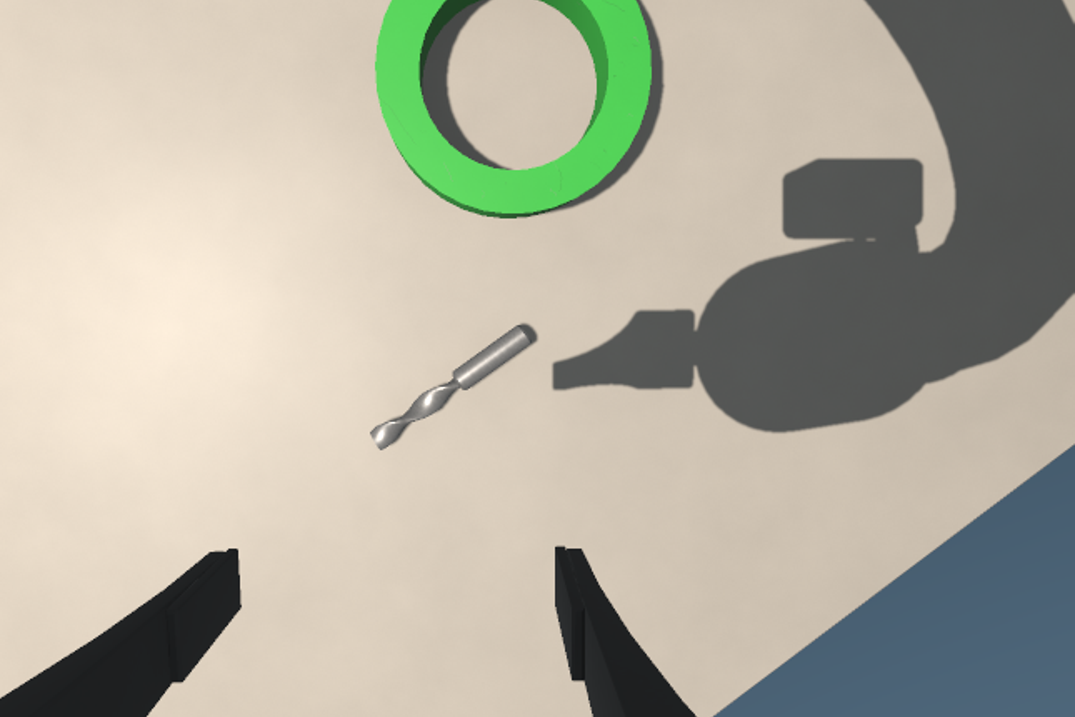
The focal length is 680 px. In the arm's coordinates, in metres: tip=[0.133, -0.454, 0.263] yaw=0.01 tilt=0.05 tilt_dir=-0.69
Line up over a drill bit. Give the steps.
Drill bit: at (459, 381)
Going straight down, the gripper lands at: (433, 402)
Gap right in the image ≈ 0.012 m
Gap up in the image ≈ 0.010 m
Image right, in the arm's axes = (cos(yaw), sin(yaw)) = (cos(0.01), sin(0.01)) = (1.000, 0.010)
Image up, in the arm's axes = (-sin(yaw), cos(yaw)) = (-0.010, 1.000)
Move = gap right · image right + gap up · image up = 0.012 · (1.000, 0.010) + 0.010 · (-0.010, 1.000) = (0.012, 0.010) m
New position = tip + move = (0.133, -0.454) + (0.012, 0.010) = (0.145, -0.444) m
Distance to move = √(0.012² + 0.010²) = 0.016 m
Lined up before the move (within 0.02 m)? 0.016 < 0.02, so yes
